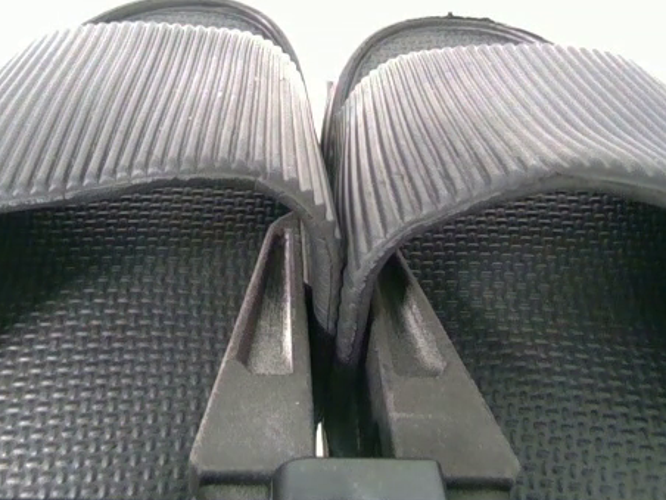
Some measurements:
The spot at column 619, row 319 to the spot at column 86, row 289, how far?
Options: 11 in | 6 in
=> 6 in
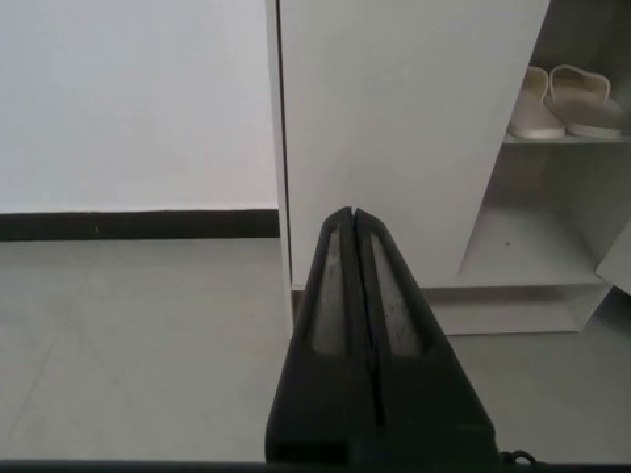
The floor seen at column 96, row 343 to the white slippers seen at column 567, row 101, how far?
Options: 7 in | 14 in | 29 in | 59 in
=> 29 in
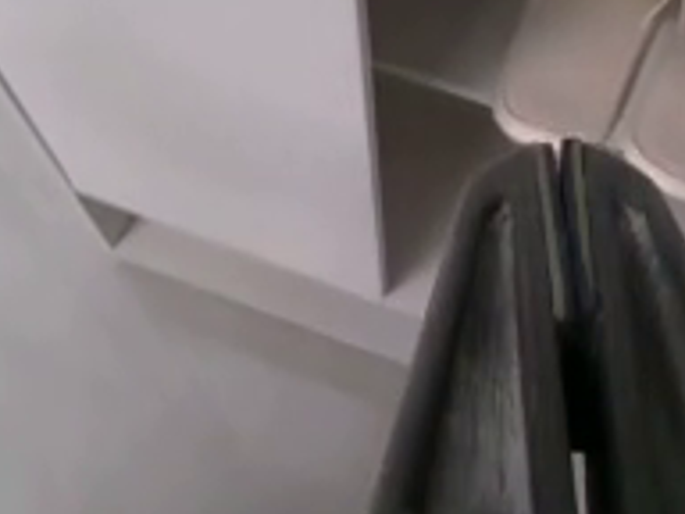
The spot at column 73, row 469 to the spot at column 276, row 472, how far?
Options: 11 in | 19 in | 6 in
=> 6 in
